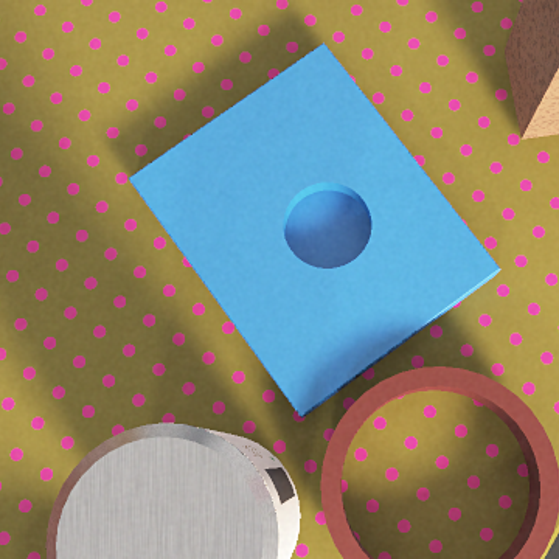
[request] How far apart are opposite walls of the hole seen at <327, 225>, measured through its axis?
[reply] 1.4 in
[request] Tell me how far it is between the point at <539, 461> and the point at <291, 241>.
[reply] 5.3 in
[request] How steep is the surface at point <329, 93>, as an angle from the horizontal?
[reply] 0 degrees
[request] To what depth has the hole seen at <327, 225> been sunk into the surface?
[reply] 0.5 in
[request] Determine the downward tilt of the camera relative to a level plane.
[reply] 79 degrees
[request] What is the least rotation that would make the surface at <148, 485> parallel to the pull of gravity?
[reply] 90 degrees
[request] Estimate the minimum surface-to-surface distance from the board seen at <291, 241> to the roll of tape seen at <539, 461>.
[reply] 0.3 in
